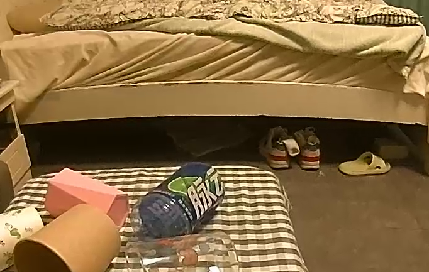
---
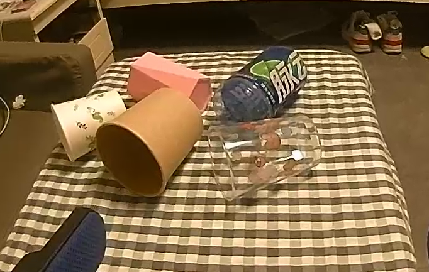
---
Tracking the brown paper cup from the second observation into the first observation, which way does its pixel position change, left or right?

left

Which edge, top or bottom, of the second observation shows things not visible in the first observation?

bottom

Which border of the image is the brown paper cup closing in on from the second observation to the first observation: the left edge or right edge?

left edge

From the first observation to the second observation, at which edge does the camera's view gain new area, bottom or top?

bottom

